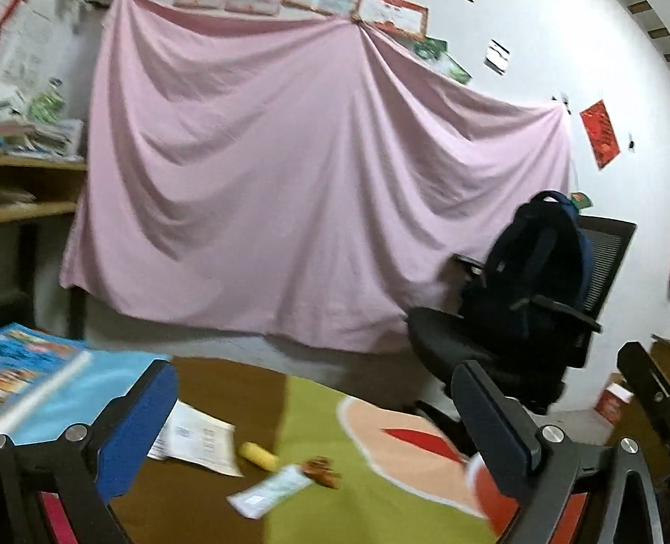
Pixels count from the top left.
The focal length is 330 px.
Distance of the point at [315, 79] from camera < 150 centimeters?
A: Yes
B: No
A
Assess if the point at [555, 201] is at a larger distance from the camera than the point at [501, 31].
A: No
B: Yes
A
Could you tell me how far apart the point at [460, 209] and the point at [501, 31] really are?
A: 190 centimeters
B: 89 centimeters
B
